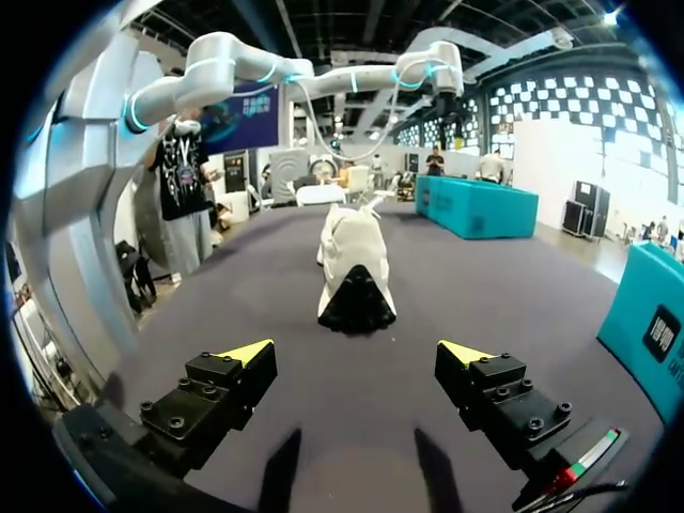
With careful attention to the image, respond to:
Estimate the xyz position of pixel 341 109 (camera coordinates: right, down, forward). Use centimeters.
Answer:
(-48.3, -489.9, 598.3)

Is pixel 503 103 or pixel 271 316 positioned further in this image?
pixel 503 103

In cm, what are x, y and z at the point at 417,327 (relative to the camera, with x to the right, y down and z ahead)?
(7.0, 7.4, 24.5)

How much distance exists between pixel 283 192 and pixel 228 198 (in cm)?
161.1

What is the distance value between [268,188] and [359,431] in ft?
12.747

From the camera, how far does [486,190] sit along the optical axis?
0.480 meters

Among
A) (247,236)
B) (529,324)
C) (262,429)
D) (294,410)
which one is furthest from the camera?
(247,236)

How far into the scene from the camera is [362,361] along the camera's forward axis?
202mm

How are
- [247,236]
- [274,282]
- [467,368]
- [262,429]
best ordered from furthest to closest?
[247,236]
[274,282]
[262,429]
[467,368]

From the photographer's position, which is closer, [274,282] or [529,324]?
[529,324]

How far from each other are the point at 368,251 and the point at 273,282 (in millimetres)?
202

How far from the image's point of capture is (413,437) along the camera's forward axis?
0.408ft

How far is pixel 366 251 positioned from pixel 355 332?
0.303ft

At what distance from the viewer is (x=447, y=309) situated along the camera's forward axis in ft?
0.894

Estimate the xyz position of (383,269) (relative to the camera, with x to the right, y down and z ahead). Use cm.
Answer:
(2.8, 0.7, 23.6)

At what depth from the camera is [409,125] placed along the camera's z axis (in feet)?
20.818

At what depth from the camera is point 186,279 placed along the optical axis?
353 mm

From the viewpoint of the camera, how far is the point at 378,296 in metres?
0.230

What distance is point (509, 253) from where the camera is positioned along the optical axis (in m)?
0.441

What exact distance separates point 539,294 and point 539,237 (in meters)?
0.425

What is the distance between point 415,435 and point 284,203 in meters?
3.292

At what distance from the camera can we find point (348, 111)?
616.9 cm

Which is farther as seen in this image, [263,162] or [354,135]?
[354,135]
